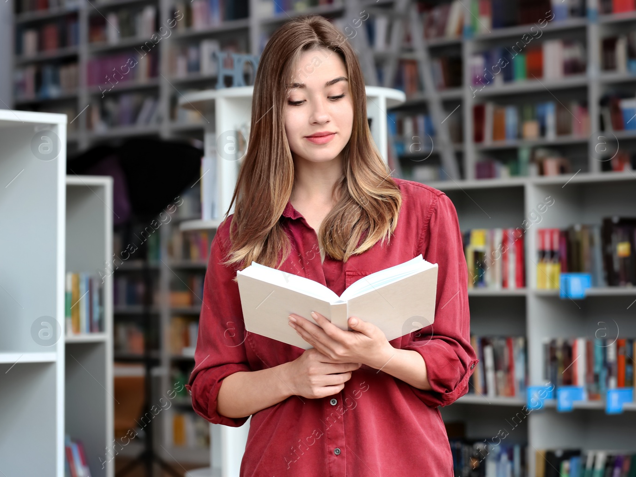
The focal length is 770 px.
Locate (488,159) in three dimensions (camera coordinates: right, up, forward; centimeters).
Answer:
(137, 63, 619)

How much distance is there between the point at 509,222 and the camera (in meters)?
3.88

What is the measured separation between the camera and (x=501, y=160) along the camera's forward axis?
6.25 m

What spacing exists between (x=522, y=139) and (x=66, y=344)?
3.82 meters

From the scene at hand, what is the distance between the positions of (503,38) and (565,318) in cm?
314

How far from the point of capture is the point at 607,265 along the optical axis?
3376mm

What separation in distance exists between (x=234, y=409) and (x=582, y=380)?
2.52m

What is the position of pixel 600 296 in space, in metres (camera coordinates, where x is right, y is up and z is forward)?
(1.33, -0.27, 3.60)

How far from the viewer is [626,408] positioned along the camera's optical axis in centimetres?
325

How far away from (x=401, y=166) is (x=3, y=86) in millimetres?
3124

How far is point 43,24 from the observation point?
719cm

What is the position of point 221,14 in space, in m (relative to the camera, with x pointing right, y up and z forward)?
(-0.80, 1.87, 6.43)

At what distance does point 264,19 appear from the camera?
6.14m

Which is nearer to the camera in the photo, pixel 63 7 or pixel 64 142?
pixel 64 142

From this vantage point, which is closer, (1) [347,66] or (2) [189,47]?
(1) [347,66]

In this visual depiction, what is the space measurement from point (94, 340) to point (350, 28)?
3.31 meters

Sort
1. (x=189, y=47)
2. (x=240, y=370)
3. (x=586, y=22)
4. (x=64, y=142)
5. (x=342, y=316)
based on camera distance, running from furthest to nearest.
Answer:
(x=189, y=47) → (x=586, y=22) → (x=64, y=142) → (x=240, y=370) → (x=342, y=316)

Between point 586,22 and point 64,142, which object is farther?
point 586,22

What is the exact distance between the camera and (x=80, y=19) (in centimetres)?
683

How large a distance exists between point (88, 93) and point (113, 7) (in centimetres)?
82

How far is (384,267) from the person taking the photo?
127 centimetres

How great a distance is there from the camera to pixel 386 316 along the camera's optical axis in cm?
117

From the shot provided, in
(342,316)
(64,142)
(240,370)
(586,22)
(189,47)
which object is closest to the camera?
(342,316)
